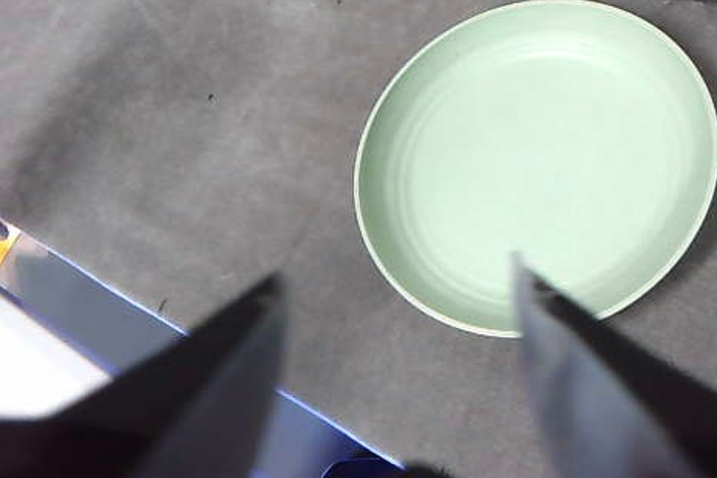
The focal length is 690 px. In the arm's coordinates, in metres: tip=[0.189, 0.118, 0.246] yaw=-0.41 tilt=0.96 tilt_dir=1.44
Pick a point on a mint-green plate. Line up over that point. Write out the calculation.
Mint-green plate: at (550, 135)
Spot straight below the gripper: (581, 454)
Offset right in the image ≈ 0.005 m (measured in the arm's xy plane; from this camera angle, the point appears left of the landing spot)
Offset up in the image ≈ 0.162 m
Image right, in the arm's axes = (cos(yaw), sin(yaw)) = (cos(-0.41), sin(-0.41)) = (0.917, -0.399)
Image up, in the arm's axes = (-sin(yaw), cos(yaw)) = (0.399, 0.917)
Move = offset right · image right + offset up · image up = 0.005 · (0.917, -0.399) + 0.162 · (0.399, 0.917) = (0.069, 0.147) m
Goal = tip + move = (0.189, 0.118) + (0.069, 0.147) = (0.258, 0.265) m
Length of the move = √(0.069² + 0.147²) = 0.162 m
Lined up before moving (within 0.02 m)? 0.162 ≥ 0.02, so no
